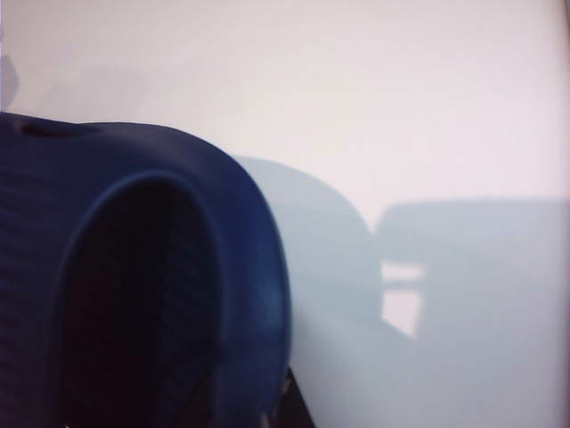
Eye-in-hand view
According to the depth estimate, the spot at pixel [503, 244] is 158 mm from the camera.
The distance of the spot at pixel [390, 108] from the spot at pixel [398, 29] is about 45 mm.
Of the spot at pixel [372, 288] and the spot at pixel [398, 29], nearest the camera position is the spot at pixel [372, 288].
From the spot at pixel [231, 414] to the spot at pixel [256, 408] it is 5 mm.
